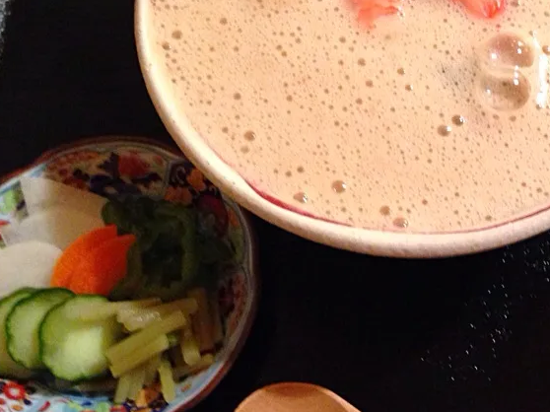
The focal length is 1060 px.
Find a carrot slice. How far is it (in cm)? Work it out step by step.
Position in the image: (102, 267)
Edge pixels: (77, 293), (133, 236)
Apparent span = √((133 - 77)² + (293 - 236)²) = 80 px
True span ≈ 3.0 cm
Depth = focal length × true span / apparent span = 1060 × 3.0 / 80 = 39.8 cm
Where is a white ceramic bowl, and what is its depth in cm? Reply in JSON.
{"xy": [404, 238], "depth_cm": 33.4}
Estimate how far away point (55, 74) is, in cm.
43.8
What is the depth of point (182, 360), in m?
0.38
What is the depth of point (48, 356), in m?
0.36
